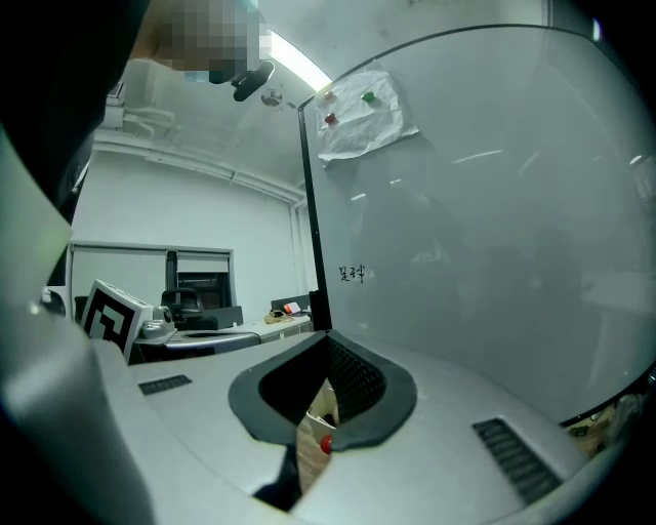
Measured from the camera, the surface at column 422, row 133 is nineteen centimetres away.
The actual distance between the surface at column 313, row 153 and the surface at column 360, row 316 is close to thirty-seven centimetres.
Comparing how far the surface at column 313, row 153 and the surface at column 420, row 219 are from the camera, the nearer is the surface at column 420, row 219.
